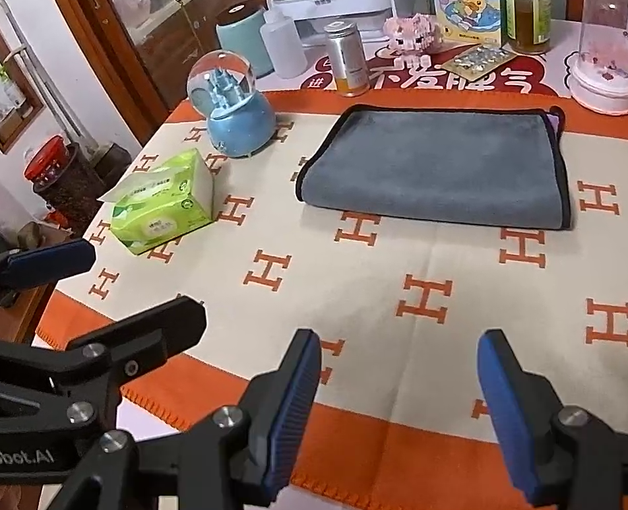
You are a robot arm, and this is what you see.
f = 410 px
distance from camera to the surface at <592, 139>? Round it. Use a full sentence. The distance between the lens and the surface at <592, 139> is 40 centimeters.
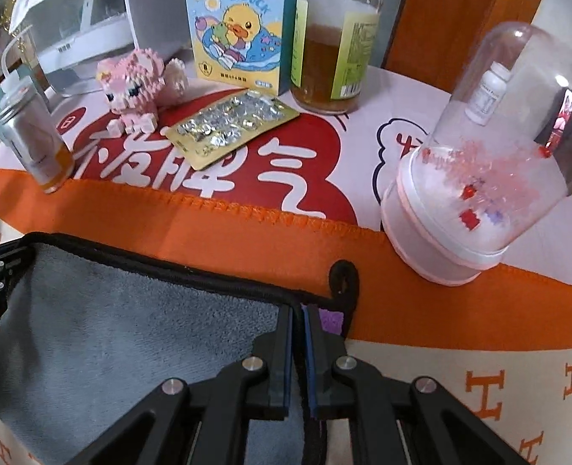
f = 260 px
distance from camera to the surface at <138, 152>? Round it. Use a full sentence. The distance between the lens and the surface at <138, 152> is 22 centimeters.
